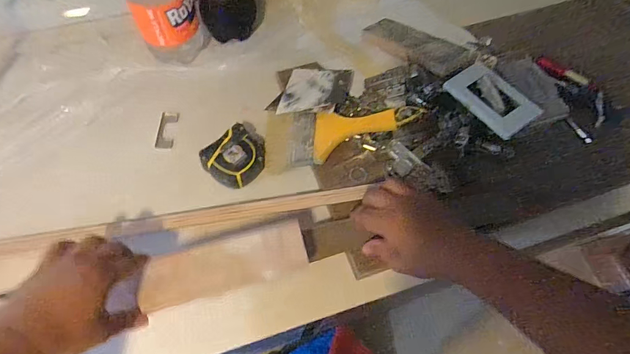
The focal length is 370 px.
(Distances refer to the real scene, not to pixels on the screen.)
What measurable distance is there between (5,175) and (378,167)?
1.734 ft

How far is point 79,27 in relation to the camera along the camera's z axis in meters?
0.633

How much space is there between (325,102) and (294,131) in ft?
0.196

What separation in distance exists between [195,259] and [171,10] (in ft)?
1.156

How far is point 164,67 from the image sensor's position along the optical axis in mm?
605

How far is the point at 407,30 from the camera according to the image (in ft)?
1.984

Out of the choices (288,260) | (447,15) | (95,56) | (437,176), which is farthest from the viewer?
(447,15)

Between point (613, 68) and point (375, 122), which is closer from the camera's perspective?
point (375, 122)

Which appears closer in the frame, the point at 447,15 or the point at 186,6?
the point at 186,6

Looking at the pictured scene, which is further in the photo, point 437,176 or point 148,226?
point 437,176

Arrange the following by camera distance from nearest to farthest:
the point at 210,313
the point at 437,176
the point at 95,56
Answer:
the point at 210,313
the point at 437,176
the point at 95,56

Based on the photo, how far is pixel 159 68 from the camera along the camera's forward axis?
0.604 metres

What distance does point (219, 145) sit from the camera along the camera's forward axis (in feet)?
1.693

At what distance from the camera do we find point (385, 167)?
53.5 centimetres

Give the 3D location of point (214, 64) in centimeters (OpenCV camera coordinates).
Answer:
(-16.9, -18.8, 62.6)

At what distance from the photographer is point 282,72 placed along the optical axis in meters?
0.603

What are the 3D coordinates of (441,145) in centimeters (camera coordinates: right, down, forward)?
(18.2, -4.5, 54.7)

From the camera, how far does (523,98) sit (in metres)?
0.538

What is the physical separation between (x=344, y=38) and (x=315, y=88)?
19.1 cm

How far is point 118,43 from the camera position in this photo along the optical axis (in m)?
0.629

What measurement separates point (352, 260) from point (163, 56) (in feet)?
1.437

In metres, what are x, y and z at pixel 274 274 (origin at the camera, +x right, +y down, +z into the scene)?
(-0.047, 0.110, 0.417)

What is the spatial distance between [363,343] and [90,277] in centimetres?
104.1
